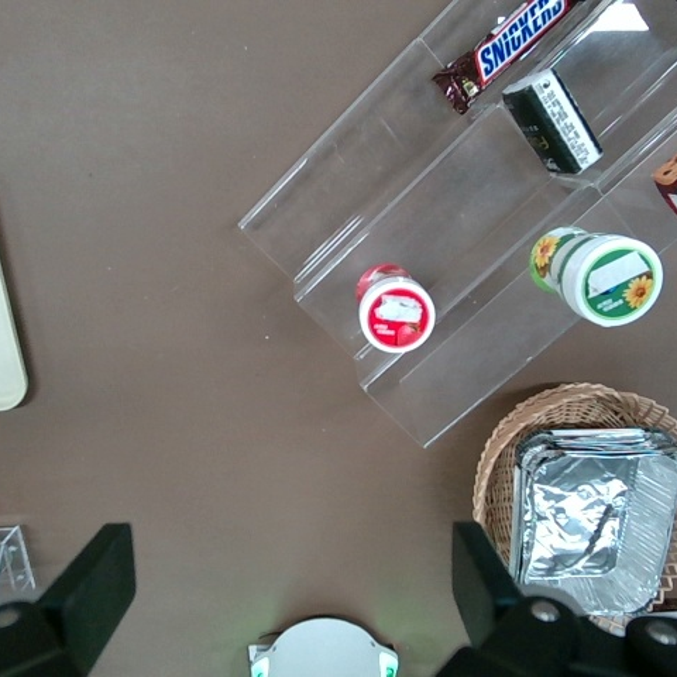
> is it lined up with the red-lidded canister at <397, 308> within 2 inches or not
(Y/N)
N
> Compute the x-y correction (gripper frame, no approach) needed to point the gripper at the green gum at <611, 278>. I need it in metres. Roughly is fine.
Aligning the claw with the green gum at <611, 278> in the gripper frame takes 0.18 metres right and 0.07 metres up.
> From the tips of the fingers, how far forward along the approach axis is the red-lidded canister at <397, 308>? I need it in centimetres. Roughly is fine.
Approximately 25 centimetres.
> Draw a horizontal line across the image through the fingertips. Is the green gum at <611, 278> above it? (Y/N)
Y.
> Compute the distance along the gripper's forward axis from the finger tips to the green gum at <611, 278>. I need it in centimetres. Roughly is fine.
Something like 18 centimetres.
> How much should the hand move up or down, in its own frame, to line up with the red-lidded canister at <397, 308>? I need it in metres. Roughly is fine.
The up/down move of the end effector in its own frame that lines it up with the red-lidded canister at <397, 308> is 0.04 metres up.
